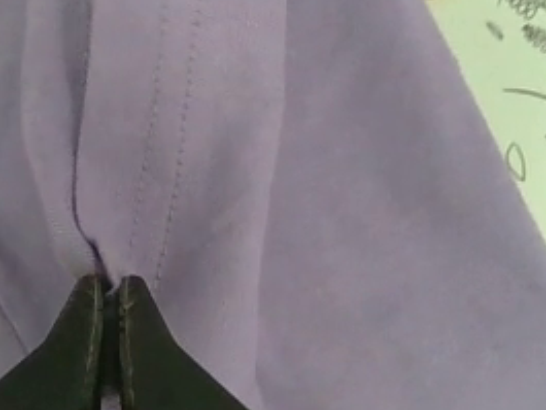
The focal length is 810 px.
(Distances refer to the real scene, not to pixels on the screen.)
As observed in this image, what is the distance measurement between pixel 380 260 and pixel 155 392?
4.71 inches

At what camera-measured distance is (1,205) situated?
0.600 feet

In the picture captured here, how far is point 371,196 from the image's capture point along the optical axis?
0.205 m

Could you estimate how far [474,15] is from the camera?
0.212m

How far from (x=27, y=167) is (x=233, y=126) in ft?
0.161

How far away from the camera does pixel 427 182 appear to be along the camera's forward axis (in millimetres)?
207

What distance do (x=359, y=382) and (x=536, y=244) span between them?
0.054m

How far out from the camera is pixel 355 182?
0.204 meters

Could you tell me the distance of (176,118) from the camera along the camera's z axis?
0.166 m

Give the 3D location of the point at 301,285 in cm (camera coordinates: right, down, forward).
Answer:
(0.6, 1.9, 20.1)

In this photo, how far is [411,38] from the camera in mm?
206

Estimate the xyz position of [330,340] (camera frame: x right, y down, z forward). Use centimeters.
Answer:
(1.3, 3.3, 20.1)

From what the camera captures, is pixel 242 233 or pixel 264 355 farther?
pixel 264 355

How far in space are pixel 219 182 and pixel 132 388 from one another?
0.274ft

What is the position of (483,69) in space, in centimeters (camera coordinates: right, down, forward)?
(5.1, -3.4, 21.2)

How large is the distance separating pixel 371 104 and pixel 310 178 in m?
0.024

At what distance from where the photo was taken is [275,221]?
0.200 metres

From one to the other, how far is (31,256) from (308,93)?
78 mm

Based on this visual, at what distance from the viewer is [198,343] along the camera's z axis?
17.1 centimetres

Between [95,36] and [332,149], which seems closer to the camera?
[95,36]

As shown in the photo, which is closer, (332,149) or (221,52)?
(221,52)
